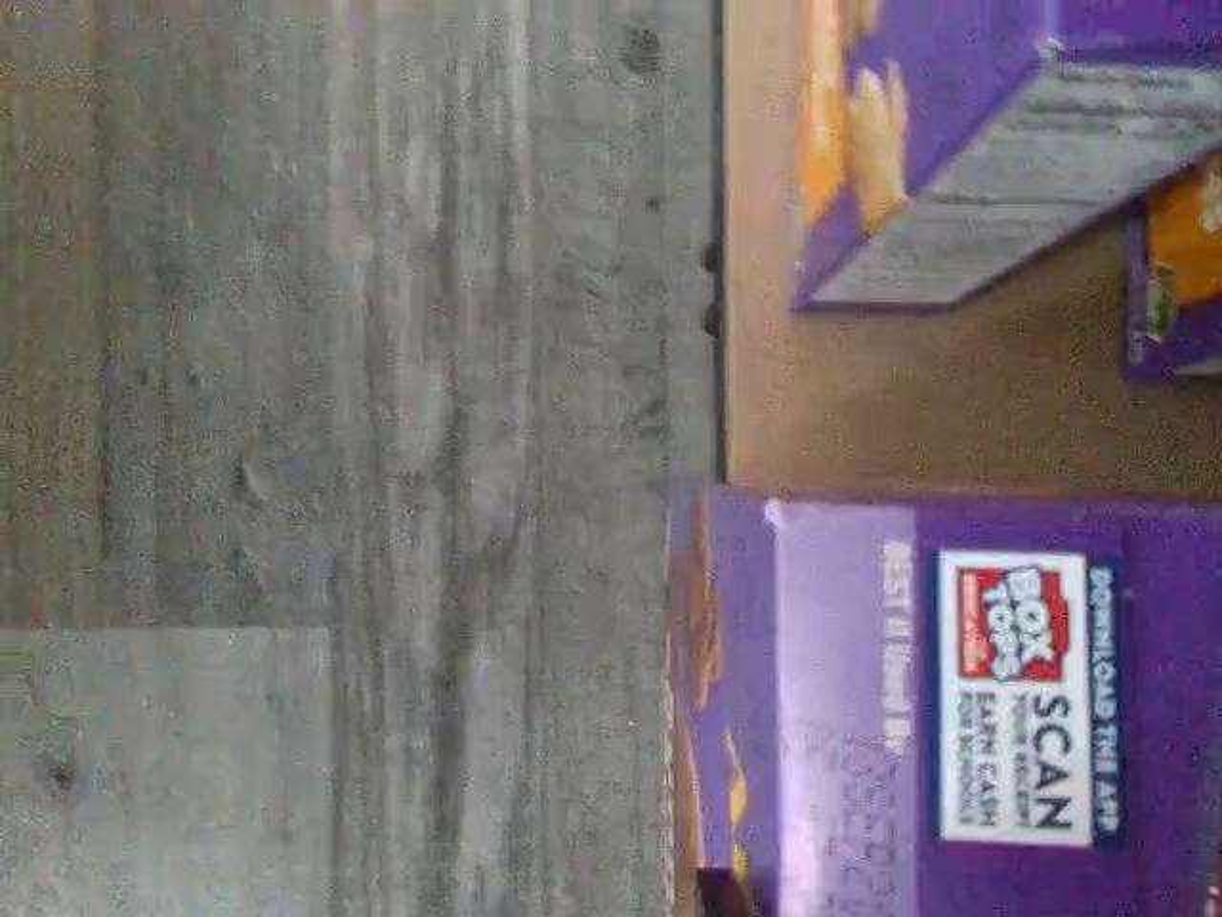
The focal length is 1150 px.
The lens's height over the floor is 42cm.
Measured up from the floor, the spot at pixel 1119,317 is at 7cm.
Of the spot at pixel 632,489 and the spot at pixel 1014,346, the spot at pixel 1014,346 is higher.
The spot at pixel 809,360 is 7cm above the floor.
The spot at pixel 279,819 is 0cm above the floor.
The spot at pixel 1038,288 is 7cm above the floor.
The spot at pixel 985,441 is 7cm above the floor.
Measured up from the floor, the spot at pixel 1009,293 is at 7cm.
